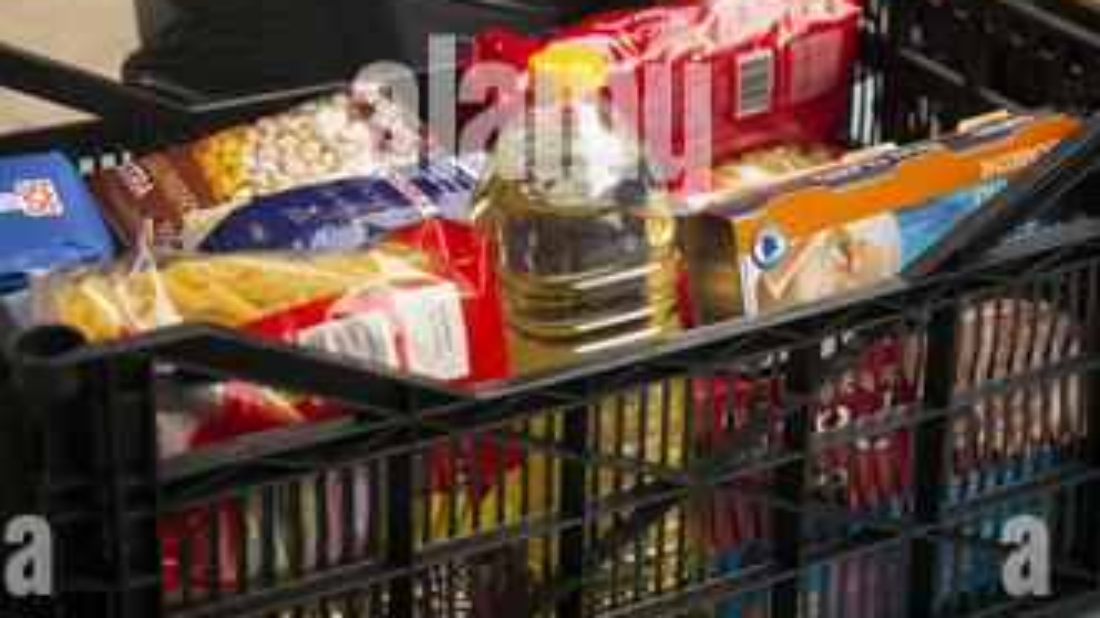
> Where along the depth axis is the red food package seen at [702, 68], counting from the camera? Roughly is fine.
It's about 165 cm away.
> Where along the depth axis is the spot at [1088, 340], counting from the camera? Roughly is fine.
It's about 149 cm away.
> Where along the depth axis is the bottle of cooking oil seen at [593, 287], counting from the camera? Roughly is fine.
It's about 144 cm away.
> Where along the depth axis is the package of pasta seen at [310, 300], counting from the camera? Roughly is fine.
It's about 136 cm away.
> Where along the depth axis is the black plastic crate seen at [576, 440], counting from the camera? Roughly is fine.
It's about 135 cm away.
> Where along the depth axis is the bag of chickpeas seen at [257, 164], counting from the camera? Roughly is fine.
It's about 156 cm away.
